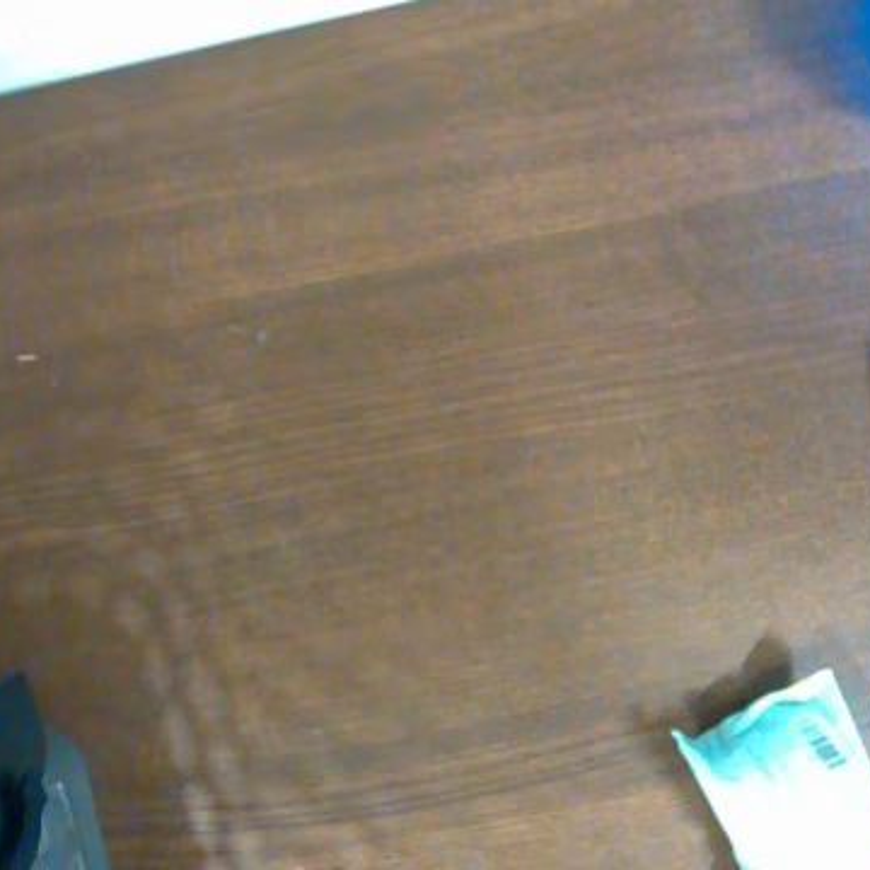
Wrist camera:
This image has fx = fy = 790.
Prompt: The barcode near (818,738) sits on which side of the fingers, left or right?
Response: right

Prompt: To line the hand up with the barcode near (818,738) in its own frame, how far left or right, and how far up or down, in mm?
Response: right 166, down 199

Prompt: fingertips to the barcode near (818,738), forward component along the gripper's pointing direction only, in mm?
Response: 180

